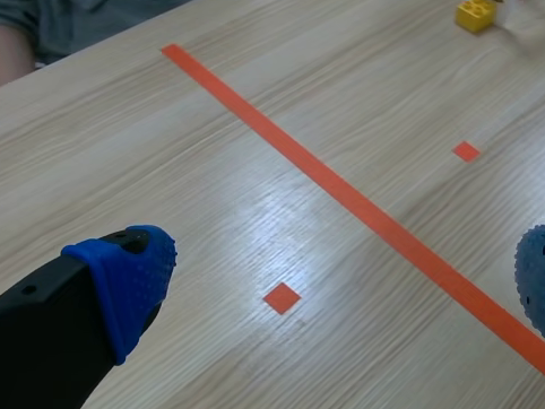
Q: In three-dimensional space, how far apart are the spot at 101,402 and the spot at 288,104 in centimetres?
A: 30.8cm
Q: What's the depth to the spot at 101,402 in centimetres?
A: 29.1cm
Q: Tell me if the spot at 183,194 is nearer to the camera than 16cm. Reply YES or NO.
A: NO
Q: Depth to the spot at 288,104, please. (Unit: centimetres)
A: 45.2cm
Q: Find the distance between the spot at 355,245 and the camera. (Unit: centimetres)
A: 34.5cm
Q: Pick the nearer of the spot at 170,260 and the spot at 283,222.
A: the spot at 170,260
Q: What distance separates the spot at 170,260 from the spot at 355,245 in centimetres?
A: 25.1cm
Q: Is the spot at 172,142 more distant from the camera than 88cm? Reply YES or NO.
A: NO
